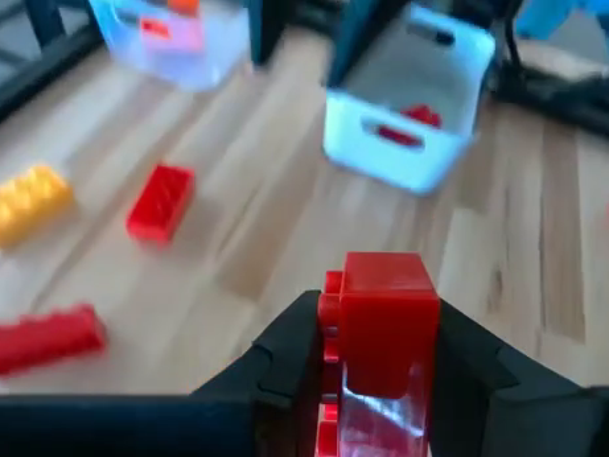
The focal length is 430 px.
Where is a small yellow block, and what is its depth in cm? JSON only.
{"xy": [7, 210], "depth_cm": 30.7}
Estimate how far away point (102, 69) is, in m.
0.436
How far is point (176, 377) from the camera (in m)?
0.283
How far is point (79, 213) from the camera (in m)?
0.339
